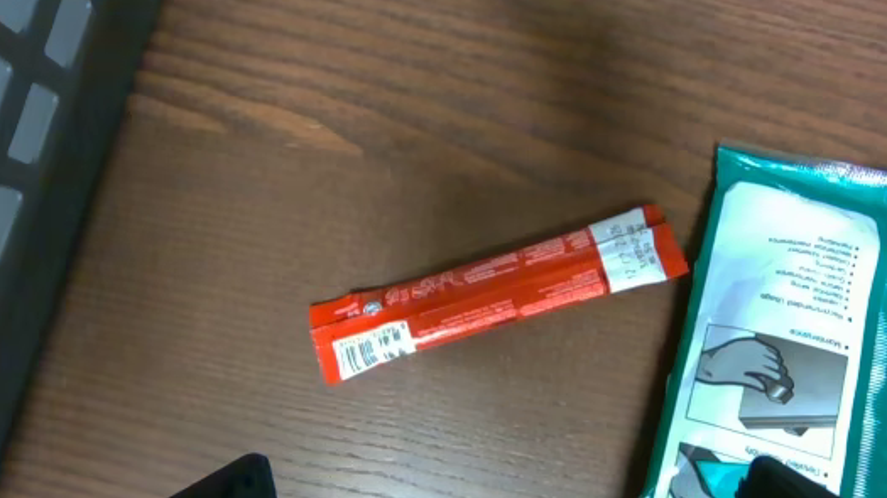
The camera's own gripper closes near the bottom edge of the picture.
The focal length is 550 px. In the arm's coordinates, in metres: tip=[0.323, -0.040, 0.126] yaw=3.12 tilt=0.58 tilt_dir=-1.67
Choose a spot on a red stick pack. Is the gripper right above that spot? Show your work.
Red stick pack: pixel (387, 323)
Spot straight below the gripper: (482, 412)
Offset right in the picture ≈ -0.040 m
Offset up in the picture ≈ 0.037 m
Picture right, in the arm's axes = (cos(yaw), sin(yaw)) = (cos(3.12), sin(3.12)) = (-1.000, 0.022)
Picture up, in the arm's axes = (-sin(yaw), cos(yaw)) = (-0.022, -1.000)
Move = offset right × picture right + offset up × picture up = -0.040 × (-1.000, 0.022) + 0.037 × (-0.022, -1.000) = (0.039, -0.038) m
New position = tip + move = (0.323, -0.040) + (0.039, -0.038) = (0.362, -0.078) m
Distance to move = √(0.039² + (-0.038)²) = 0.054 m
Lined up (within 0.02 m)? 0.054 ≥ 0.02, so no
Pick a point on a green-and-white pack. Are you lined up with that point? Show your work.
Green-and-white pack: pixel (857, 370)
Spot straight below the gripper: (482, 412)
Offset right in the picture ≈ 0.136 m
Offset up in the picture ≈ 0.020 m
Picture right, in the arm's axes = (cos(yaw), sin(yaw)) = (cos(3.12), sin(3.12)) = (-1.000, 0.022)
Picture up, in the arm's axes = (-sin(yaw), cos(yaw)) = (-0.022, -1.000)
Move = offset right × picture right + offset up × picture up = 0.136 × (-1.000, 0.022) + 0.020 × (-0.022, -1.000) = (-0.136, -0.017) m
New position = tip + move = (0.323, -0.040) + (-0.136, -0.017) = (0.187, -0.057) m
Distance to move = √((-0.136)² + (-0.017)²) = 0.137 m
Lined up (within 0.02 m)? 0.137 ≥ 0.02, so no
